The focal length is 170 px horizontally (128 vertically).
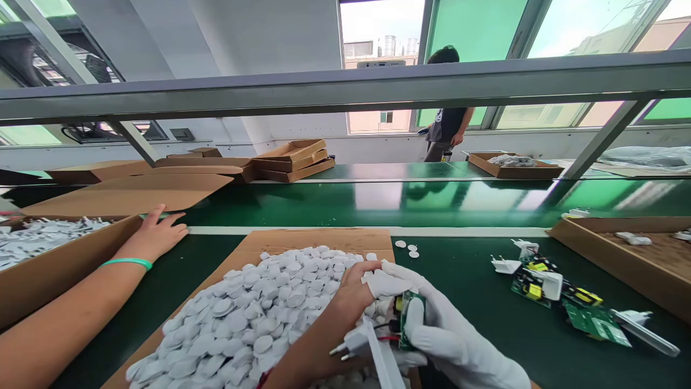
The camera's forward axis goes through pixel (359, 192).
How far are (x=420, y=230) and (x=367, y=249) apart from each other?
158 mm

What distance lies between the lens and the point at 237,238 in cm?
48.3

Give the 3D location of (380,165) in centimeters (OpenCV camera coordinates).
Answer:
(16.3, -27.2, 129.4)

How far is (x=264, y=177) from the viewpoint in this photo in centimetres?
100.8

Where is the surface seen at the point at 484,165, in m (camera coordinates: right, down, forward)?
(0.707, -0.200, 0.950)

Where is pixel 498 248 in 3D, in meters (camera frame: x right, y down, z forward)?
(0.323, 0.174, 0.391)

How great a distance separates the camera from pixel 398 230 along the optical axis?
1.494ft

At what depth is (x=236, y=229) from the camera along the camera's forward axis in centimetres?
50.3

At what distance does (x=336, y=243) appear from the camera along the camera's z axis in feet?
1.392

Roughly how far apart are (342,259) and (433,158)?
1725 mm

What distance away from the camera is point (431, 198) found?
2.799 meters

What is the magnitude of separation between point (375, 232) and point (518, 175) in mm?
1820

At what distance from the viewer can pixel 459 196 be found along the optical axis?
10.554 ft

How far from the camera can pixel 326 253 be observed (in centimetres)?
35.0

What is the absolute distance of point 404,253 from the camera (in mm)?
392
